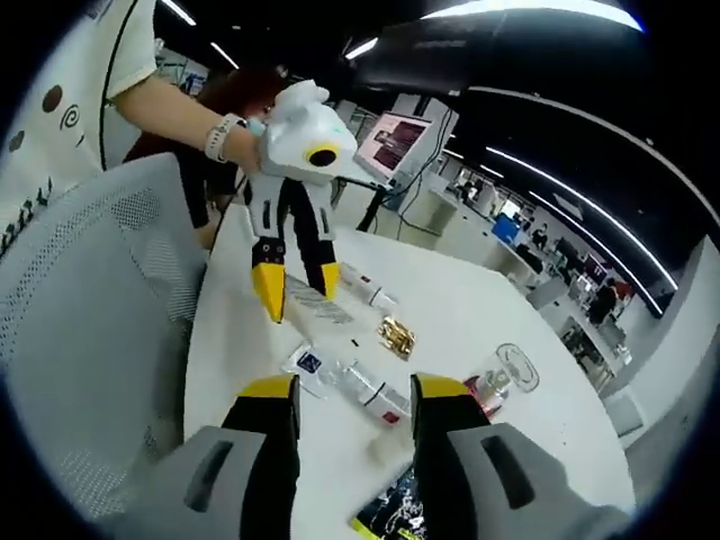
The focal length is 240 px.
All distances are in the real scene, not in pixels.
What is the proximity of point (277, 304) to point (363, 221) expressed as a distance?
29.89 inches

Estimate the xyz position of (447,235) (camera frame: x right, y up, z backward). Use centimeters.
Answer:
(117.9, 45.3, -292.1)

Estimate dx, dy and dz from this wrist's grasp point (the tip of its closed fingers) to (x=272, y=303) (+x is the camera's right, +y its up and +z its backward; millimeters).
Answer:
(-76, 30, -47)

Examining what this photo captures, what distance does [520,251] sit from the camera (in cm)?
220.9

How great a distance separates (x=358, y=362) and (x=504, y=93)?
386.8cm

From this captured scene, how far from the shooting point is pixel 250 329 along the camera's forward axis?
9.98 inches

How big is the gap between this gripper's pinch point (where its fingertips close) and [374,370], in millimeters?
170

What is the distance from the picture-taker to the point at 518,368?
11.5 cm

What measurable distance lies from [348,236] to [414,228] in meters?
3.322

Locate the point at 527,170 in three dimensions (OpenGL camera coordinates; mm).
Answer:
(3864, 2271, -4014)

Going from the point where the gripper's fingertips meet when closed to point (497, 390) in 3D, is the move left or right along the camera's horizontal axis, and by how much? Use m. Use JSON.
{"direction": "right", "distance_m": 0.078}

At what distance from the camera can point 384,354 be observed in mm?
311

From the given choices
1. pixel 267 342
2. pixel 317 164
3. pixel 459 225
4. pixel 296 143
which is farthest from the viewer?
pixel 459 225

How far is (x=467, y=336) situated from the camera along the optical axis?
0.433 m

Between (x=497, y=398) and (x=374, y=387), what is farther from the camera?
(x=374, y=387)

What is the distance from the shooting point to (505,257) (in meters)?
2.426

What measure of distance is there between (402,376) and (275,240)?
0.233m

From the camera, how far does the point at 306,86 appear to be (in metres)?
0.144

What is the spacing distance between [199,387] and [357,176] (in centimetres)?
61.1

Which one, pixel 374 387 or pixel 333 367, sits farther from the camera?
pixel 333 367

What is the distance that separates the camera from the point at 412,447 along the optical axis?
0.663 feet

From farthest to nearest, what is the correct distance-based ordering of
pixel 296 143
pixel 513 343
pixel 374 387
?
pixel 513 343
pixel 374 387
pixel 296 143

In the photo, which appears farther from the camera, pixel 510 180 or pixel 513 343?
pixel 510 180

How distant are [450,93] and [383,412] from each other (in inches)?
24.10

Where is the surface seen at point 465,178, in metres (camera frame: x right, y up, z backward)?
(2.594, 2.207, -4.963)

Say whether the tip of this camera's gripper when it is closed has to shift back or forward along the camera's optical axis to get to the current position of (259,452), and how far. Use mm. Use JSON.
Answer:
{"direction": "back", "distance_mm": 79}

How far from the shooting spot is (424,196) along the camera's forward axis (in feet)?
11.625
